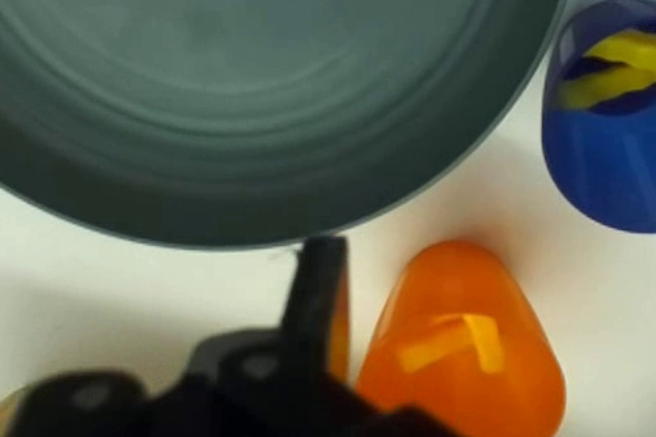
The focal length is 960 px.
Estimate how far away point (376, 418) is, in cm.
9.9
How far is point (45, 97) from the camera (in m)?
0.354
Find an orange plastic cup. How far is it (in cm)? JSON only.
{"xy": [462, 363], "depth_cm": 40.3}
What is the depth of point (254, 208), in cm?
35.7
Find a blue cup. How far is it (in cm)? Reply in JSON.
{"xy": [655, 140], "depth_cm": 37.3}
